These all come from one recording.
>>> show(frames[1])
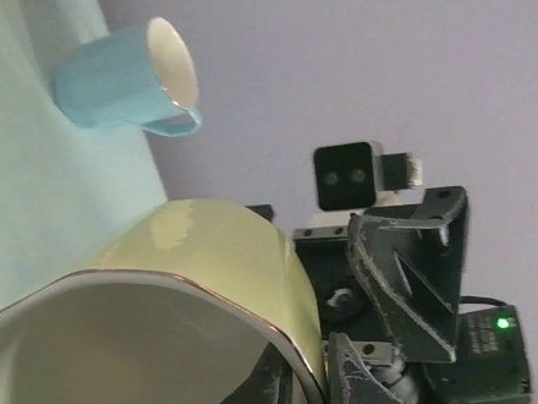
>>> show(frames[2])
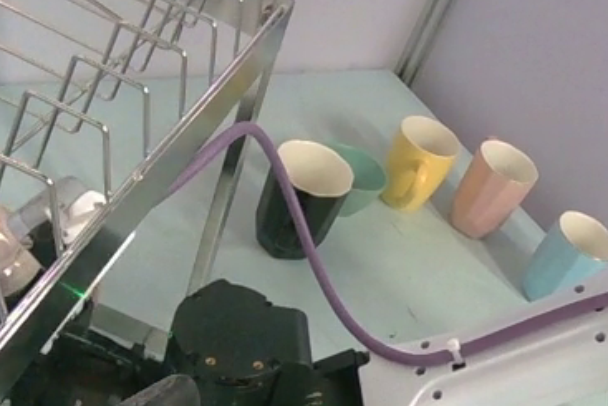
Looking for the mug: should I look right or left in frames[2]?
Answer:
right
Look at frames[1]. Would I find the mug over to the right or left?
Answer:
left
